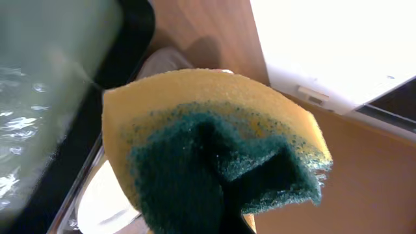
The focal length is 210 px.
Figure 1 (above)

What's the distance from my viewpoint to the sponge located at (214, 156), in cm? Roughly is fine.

7 cm

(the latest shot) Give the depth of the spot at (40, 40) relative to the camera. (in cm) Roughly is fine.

16 cm

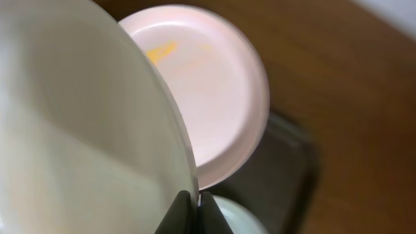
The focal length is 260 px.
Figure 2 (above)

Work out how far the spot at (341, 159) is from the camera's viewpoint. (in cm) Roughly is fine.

36 cm

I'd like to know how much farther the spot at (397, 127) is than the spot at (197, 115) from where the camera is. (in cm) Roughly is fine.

11 cm

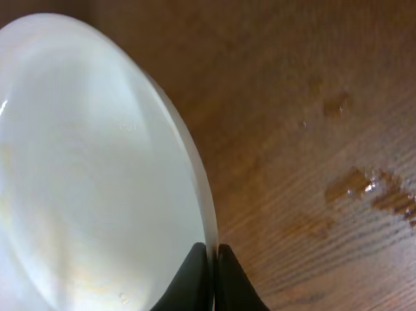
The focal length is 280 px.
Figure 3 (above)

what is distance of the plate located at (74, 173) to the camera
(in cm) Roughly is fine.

13 cm

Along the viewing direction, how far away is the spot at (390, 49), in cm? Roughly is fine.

16 cm

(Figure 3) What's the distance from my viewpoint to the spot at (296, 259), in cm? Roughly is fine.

17 cm

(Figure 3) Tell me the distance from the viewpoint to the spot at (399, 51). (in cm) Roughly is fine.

16 cm

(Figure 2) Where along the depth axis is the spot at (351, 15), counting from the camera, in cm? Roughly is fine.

38 cm

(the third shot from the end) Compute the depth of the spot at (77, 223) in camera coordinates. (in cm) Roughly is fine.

28 cm

